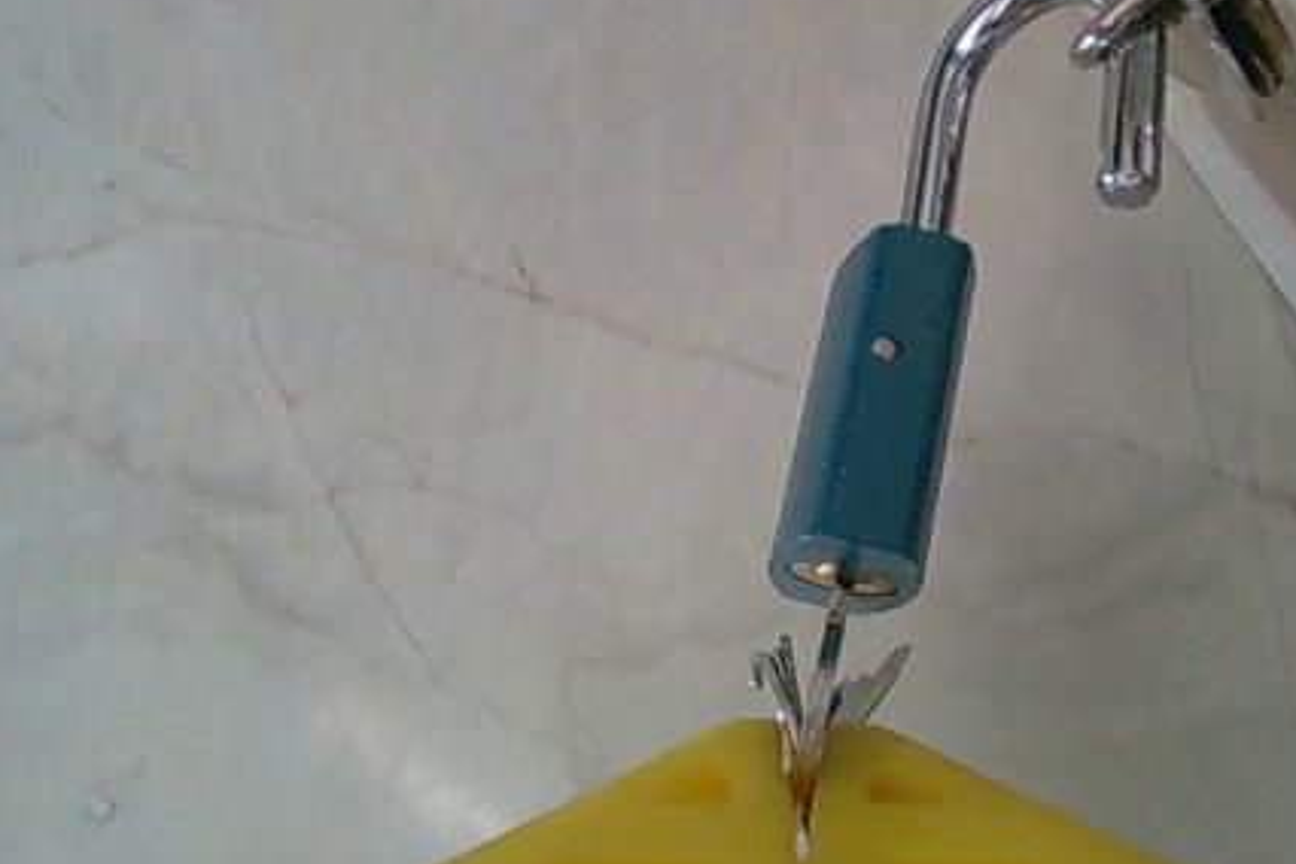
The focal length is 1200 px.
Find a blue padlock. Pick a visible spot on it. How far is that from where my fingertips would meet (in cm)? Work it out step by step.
Where the fingertips would meet: at (802, 795), depth ≈ 9.3 cm
Blue padlock: at (862, 494), depth ≈ 8.1 cm
Ahead = object depth - fingertip depth = 8.1 - 9.3 = -1.2 cm
Right of the fingertips ≈ 0.4 cm
Down from the fingertips ≈ -2.5 cm
Straight-line distance = √(ahead² + right² + down²) = √((-1.2)² + 0.4² + (-2.5)²) = 2.8 cm
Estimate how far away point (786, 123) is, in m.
0.151
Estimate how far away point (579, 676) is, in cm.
14.7
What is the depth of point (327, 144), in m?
0.171
